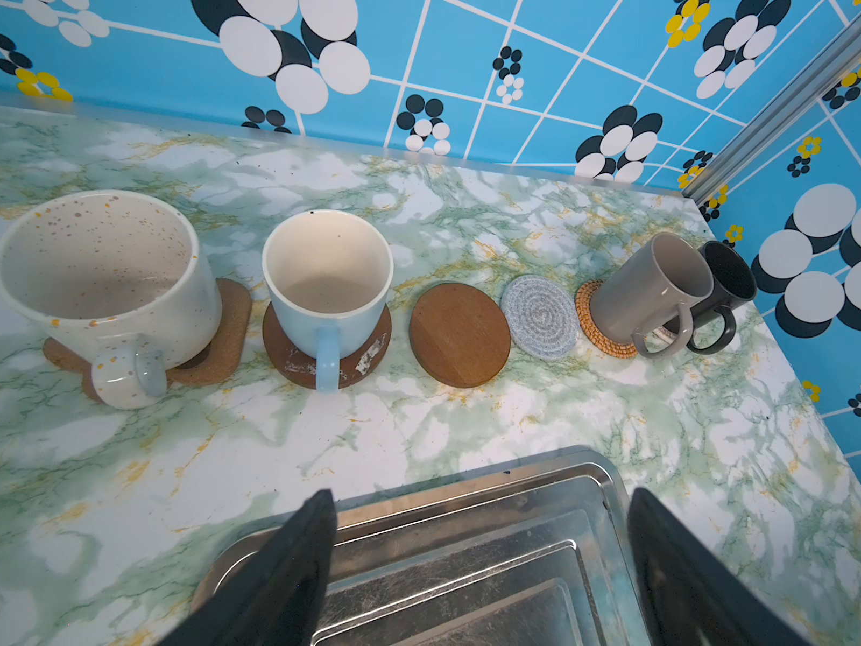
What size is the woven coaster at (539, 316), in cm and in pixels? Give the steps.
Actual span ~ 10.5 cm
Edges: (526, 275), (559, 359)
Span in the image = sqrt((559 - 526)**2 + (359 - 275)**2) = 90 px
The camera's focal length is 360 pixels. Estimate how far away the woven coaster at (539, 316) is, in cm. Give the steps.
Depth = focal length * actual span / span in the image = 360 * 10.5 / 90 = 42.0 cm
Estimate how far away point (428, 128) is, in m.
0.508
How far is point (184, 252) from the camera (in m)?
0.262
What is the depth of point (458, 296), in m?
0.397
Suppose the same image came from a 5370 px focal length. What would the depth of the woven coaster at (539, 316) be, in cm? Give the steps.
Depth = focal length * actual span / span in the image = 5370 * 10.5 / 90 = 626.5 cm
